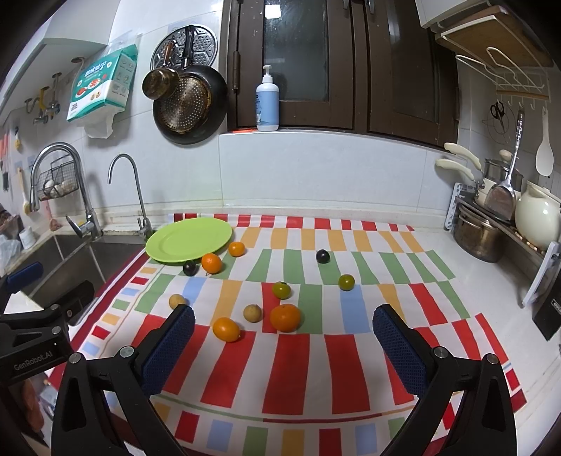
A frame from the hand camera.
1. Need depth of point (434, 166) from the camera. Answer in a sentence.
The distance from the camera to point (434, 166) is 50.9cm.
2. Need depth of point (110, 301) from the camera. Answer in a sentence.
Point (110, 301) lies at roughly 29.5cm from the camera.
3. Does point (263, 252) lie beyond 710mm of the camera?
no
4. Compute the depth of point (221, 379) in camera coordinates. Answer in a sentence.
The z-distance from the camera to point (221, 379) is 20.0cm.
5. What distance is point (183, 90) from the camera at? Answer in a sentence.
The distance between the lens and point (183, 90) is 42.1cm.
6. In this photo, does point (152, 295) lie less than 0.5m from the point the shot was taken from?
yes
